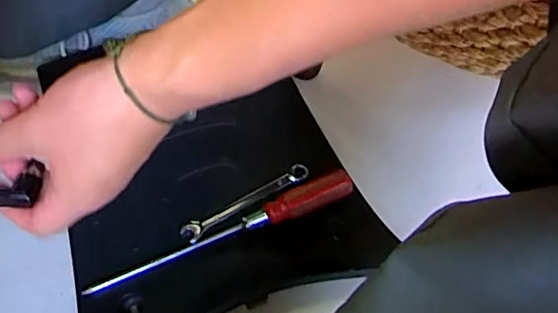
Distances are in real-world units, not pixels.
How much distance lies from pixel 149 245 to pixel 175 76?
288 millimetres

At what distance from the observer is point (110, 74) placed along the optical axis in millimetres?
247

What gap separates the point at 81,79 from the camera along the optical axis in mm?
251

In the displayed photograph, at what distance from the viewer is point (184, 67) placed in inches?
9.07

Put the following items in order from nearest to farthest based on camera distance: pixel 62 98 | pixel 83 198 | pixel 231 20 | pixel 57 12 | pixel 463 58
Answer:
pixel 231 20 → pixel 62 98 → pixel 83 198 → pixel 463 58 → pixel 57 12

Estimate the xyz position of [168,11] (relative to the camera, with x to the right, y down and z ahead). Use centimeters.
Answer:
(-11.6, -15.3, 56.3)

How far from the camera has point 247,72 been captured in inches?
8.75

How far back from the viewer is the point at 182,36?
0.769 ft

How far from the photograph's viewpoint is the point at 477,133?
516mm

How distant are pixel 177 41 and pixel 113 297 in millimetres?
297

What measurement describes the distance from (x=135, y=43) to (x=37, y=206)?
111mm

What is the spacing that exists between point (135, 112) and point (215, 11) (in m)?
0.062

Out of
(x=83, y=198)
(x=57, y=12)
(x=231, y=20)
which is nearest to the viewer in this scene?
(x=231, y=20)

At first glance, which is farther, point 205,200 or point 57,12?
point 205,200

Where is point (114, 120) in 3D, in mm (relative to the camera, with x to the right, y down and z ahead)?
(-77, -17, 250)

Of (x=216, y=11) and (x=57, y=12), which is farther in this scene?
(x=57, y=12)

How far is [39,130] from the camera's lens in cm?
25.5

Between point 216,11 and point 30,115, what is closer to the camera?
point 216,11

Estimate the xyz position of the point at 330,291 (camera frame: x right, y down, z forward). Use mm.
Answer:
(42, 110, 437)

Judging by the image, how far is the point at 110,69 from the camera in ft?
0.812

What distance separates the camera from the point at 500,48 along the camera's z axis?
0.373 m

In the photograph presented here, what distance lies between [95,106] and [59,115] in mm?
19

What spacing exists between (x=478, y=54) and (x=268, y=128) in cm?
22.5
